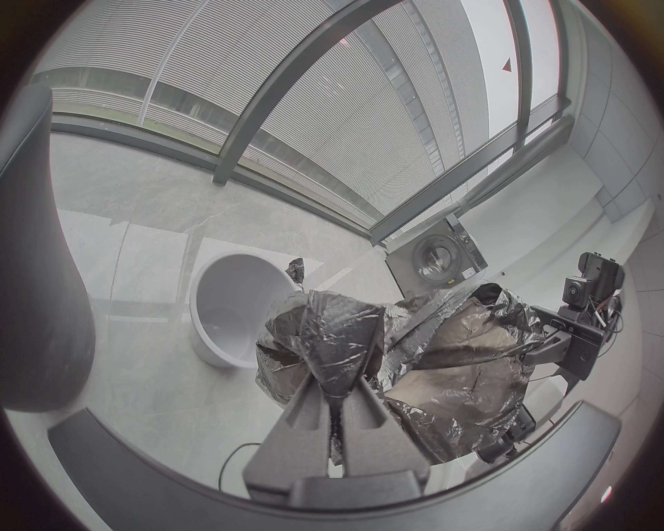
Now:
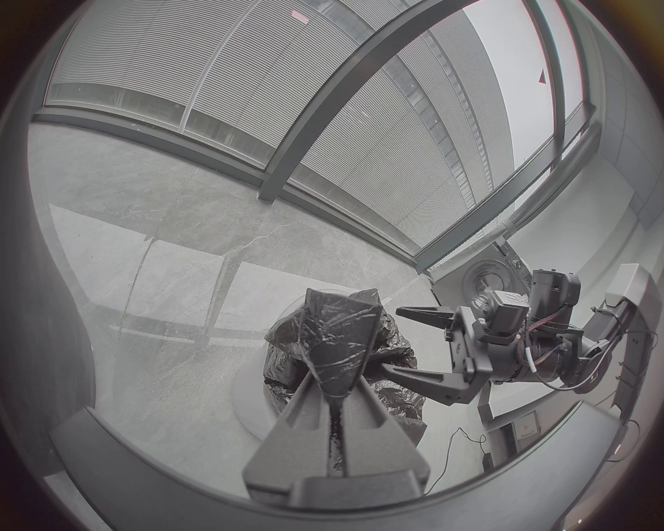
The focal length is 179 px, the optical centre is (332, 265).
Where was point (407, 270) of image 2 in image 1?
[360, 242]
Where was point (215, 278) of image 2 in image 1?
[177, 251]
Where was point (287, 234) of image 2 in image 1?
[236, 212]
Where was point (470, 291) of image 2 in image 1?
[419, 262]
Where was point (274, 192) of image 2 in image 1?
[226, 175]
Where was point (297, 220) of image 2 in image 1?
[247, 199]
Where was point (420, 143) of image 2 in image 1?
[364, 126]
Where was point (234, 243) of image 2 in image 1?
[191, 223]
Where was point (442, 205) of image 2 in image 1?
[393, 182]
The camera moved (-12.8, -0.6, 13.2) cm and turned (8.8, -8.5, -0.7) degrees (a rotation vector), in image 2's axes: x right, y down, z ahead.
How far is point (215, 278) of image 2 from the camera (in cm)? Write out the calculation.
Match in image 1: (177, 251)
Lens distortion: too large to triangulate
Depth by eye: about 35.8 cm
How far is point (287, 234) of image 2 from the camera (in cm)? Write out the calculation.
Match in image 1: (236, 212)
Lens distortion: too large to triangulate
Depth by eye: about 61.5 cm
